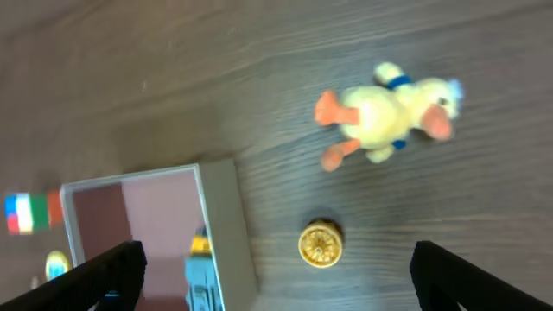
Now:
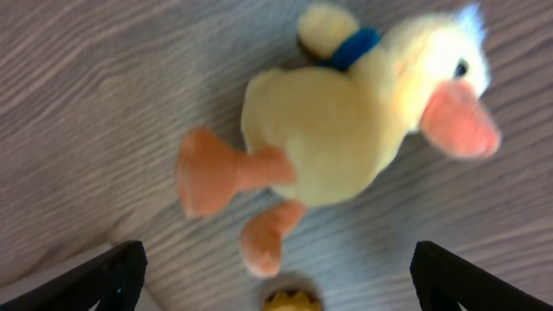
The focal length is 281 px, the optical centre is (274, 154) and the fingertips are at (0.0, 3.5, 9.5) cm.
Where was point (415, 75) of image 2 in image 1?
[422, 98]
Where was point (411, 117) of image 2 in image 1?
[417, 116]
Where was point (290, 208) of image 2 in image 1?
[353, 142]
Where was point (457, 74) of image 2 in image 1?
[440, 103]
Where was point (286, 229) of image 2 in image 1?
[347, 152]
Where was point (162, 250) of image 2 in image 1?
[260, 173]
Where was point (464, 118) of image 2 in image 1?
[438, 118]
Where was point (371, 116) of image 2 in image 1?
[398, 108]
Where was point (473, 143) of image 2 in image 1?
[440, 130]
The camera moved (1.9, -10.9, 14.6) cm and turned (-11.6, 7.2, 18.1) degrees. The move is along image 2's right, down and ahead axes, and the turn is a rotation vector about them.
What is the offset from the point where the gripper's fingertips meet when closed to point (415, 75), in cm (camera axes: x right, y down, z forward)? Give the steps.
In image 1: (422, 98)
Lens distortion: small
Without the rotation = (422, 98) rotated by (11.6, -7.2, -18.1) degrees = (356, 1)
Disparity in y = 1 - 75 = -74 px
Pixels from centre = 1 - 154 = -153 px
Depth = (focal length * move down - pixels from centre * move ahead) / disparity = (281 * (-10.9) - (-153) * 14.6) / (-74) = (-3062.9 - (-2233.8)) / (-74) = -829.1 / (-74) = 11.2 cm
Right of the camera = (x - centre x) * depth / focal length = (415 - 274) * 11.2 / 281 = 5.6 cm
Down from the camera = (y - centre y) * depth / focal length = (75 - 154) * 11.2 / 281 = -3.1 cm
Offset = (right, down, depth) - fingertips = (5.6, -3.1, 11.2) - (0.0, 3.5, 9.5) = (5.6, -6.6, 1.7) cm
If I closed now, would that point be between the fingertips? no
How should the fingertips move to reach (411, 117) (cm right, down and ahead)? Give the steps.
In image 1: (417, 116)
Lens distortion: small
Without the rotation = (417, 116) rotated by (11.6, -7.2, -18.1) degrees = (355, 21)
Disparity in y = 21 - 117 = -96 px
Pixels from centre = 21 - 154 = -133 px
Depth = (focal length * move down - pixels from centre * move ahead) / disparity = (281 * (-10.9) - (-133) * 14.6) / (-96) = (-3062.9 - (-1941.8)) / (-96) = -1121.1 / (-96) = 11.7 cm
Right of the camera = (x - centre x) * depth / focal length = (411 - 274) * 11.7 / 281 = 5.7 cm
Down from the camera = (y - centre y) * depth / focal length = (117 - 154) * 11.7 / 281 = -1.5 cm
Offset = (right, down, depth) - fingertips = (5.7, -1.5, 11.7) - (0.0, 3.5, 9.5) = (5.7, -5.0, 2.2) cm
If I closed now, would that point be between the fingertips? no
